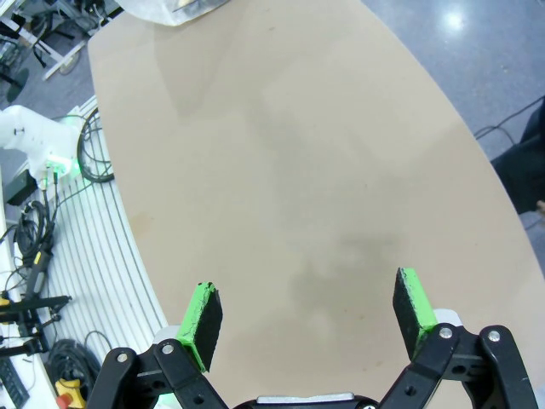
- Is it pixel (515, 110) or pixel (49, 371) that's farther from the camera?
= pixel (515, 110)
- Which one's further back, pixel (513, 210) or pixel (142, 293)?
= pixel (142, 293)
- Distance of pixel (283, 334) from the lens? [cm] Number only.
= 44.2
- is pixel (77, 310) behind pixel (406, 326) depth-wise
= yes
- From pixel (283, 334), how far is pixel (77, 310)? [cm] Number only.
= 60.4
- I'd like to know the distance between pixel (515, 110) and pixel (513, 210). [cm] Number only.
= 132.3
